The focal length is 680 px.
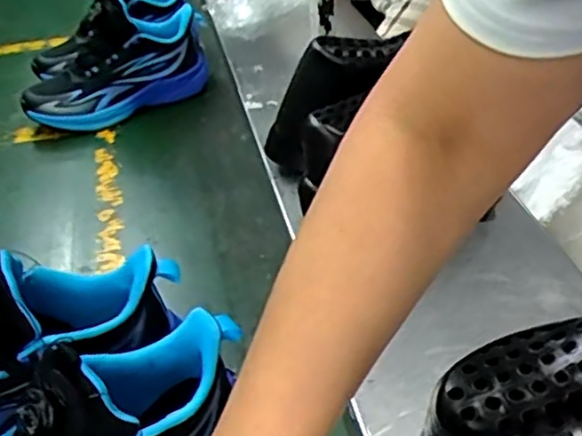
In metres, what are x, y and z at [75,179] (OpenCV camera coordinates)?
(-0.267, -0.047, 0.833)

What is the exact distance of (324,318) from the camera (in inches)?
10.77

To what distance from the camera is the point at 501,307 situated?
1.996ft

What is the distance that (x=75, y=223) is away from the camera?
0.746 metres

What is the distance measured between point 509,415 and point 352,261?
0.195m

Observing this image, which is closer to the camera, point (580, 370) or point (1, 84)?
point (580, 370)

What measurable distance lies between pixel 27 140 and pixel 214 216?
354mm

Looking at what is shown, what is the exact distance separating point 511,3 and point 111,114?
76.0 cm

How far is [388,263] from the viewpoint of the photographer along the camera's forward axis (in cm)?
28.3

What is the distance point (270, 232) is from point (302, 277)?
42.5 cm

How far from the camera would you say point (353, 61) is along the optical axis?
65.2 cm

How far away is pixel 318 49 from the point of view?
66.1 cm

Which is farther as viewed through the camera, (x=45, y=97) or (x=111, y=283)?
(x=45, y=97)

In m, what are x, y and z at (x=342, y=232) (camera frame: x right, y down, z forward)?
(0.022, 0.006, 0.285)

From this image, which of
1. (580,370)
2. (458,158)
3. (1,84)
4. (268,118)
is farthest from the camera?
(1,84)

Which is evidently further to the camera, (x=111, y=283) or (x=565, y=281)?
(x=565, y=281)

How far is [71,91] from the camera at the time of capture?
0.903 metres

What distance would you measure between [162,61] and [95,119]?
12.2cm

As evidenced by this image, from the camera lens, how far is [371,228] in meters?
0.282

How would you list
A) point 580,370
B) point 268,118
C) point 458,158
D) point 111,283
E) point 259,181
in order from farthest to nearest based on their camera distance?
1. point 268,118
2. point 259,181
3. point 111,283
4. point 580,370
5. point 458,158

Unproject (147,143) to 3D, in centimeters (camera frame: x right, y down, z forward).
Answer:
(-18.9, -9.8, 88.7)

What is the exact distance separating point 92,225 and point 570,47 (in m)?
0.592

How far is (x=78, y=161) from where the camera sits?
87.3cm
